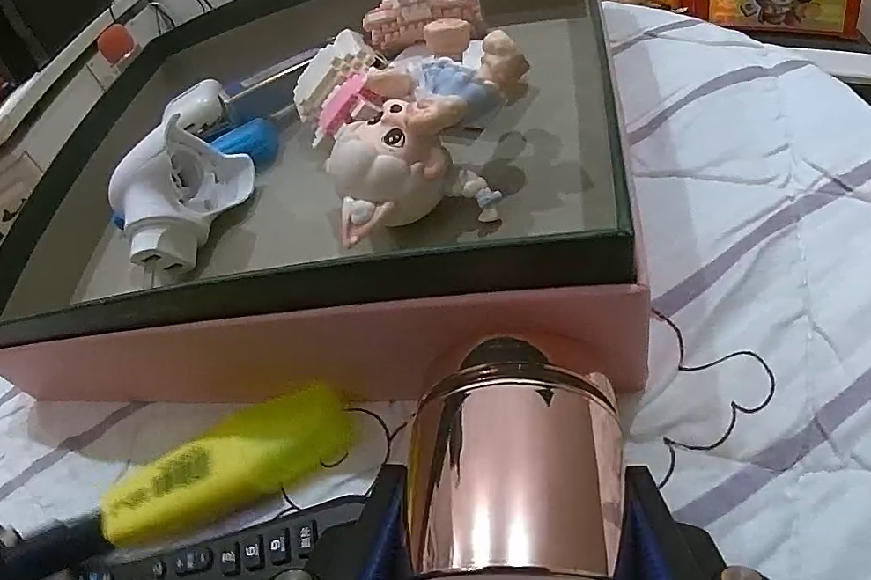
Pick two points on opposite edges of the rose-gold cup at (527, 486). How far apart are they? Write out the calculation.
True size: about 3.9 cm
Opposite edges: (408, 478), (622, 494)
Size in the image = sqrt((622 - 408)^2 + (494 - 478)^2) = 215 px
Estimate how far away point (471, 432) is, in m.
0.095
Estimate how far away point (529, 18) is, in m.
0.252
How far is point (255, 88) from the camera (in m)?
0.217
